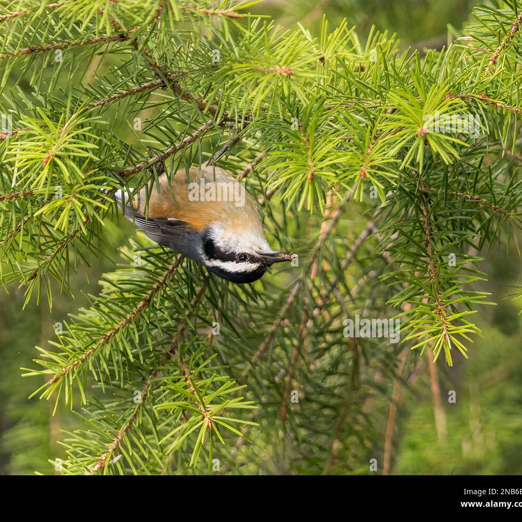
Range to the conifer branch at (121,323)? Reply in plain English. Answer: Around 57.7 cm.
